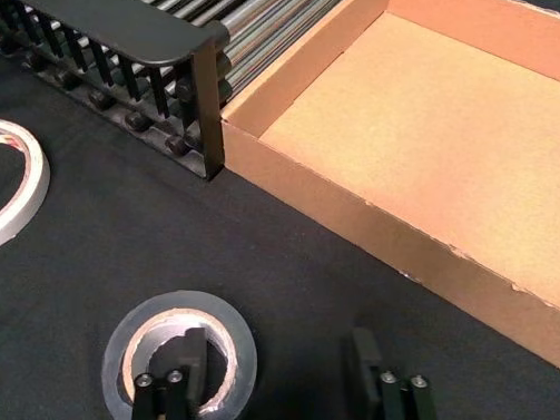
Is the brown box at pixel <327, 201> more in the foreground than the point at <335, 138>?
yes
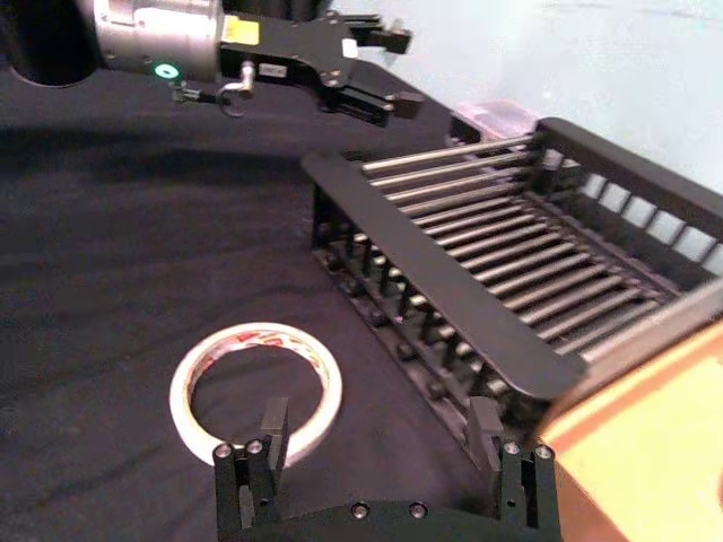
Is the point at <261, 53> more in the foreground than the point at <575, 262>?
yes
